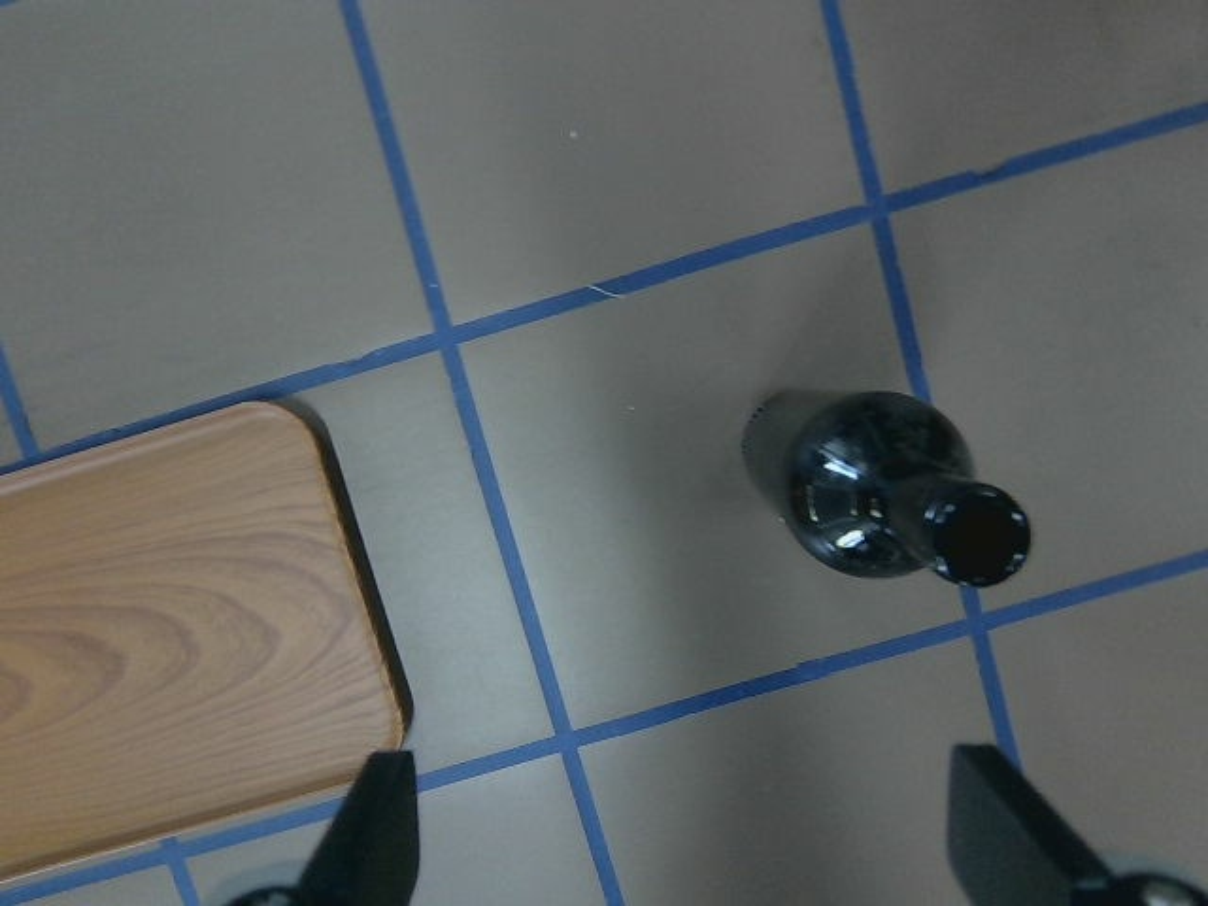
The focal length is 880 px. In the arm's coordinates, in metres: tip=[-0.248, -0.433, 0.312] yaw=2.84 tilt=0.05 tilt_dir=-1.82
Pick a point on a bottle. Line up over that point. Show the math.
Bottle: pixel (865, 472)
Spot straight below the gripper: (638, 519)
Gap right in the picture ≈ 0.077 m
Gap up in the picture ≈ 0.040 m
Picture right, in the arm's axes = (cos(yaw), sin(yaw)) = (cos(2.84), sin(2.84)) = (-0.955, 0.297)
Picture up, in the arm's axes = (-sin(yaw), cos(yaw)) = (-0.297, -0.955)
Move = gap right × picture right + gap up × picture up = 0.077 × (-0.955, 0.297) + 0.040 × (-0.297, -0.955) = (-0.085, -0.015) m
New position = tip + move = (-0.248, -0.433) + (-0.085, -0.015) = (-0.333, -0.448) m
Distance to move = √((-0.085)² + (-0.015)²) = 0.086 m
Lined up already (within 0.02 m)? 0.086 ≥ 0.02, so no
